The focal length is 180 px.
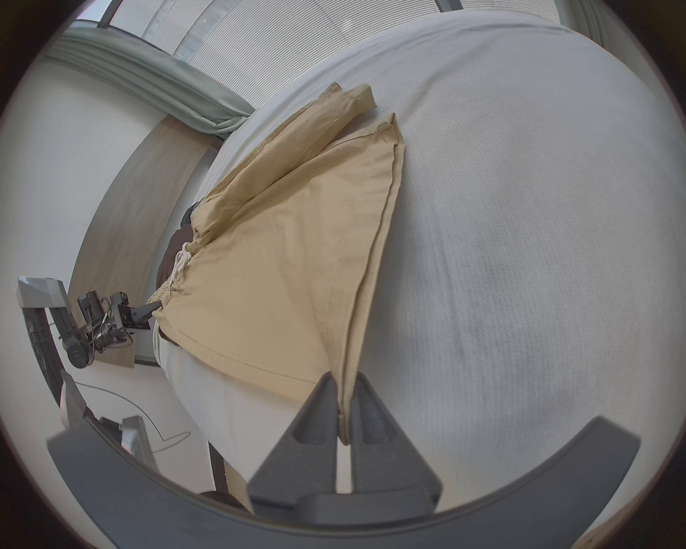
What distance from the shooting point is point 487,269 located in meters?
0.087

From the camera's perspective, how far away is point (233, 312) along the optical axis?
0.188m

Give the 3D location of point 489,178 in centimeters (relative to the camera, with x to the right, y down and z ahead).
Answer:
(10.0, -6.5, 9.6)

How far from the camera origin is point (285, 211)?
0.640ft

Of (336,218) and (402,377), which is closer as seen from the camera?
(402,377)

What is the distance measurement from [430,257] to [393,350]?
61 mm

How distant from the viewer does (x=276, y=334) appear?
150 mm

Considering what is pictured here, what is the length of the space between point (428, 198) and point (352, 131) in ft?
0.429

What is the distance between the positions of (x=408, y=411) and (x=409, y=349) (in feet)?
0.123

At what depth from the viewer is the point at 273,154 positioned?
0.603ft

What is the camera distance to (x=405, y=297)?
0.364 ft

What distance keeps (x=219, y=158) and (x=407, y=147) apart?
1.124 m

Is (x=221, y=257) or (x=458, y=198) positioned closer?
(x=458, y=198)

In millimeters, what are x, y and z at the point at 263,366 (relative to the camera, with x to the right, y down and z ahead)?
(-68, 80, 145)

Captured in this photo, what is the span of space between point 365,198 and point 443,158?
0.073 meters

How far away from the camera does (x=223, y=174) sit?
0.504m

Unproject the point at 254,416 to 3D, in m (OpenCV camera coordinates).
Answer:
(-0.089, 0.144, 0.150)

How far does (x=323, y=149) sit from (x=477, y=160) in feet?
0.507

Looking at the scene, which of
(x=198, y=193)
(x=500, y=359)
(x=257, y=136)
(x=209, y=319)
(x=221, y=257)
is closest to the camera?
(x=500, y=359)

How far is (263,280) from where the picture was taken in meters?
0.180

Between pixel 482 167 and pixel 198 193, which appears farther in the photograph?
pixel 198 193

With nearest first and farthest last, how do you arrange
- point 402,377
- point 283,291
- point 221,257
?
1. point 402,377
2. point 283,291
3. point 221,257

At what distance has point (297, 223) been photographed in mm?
176
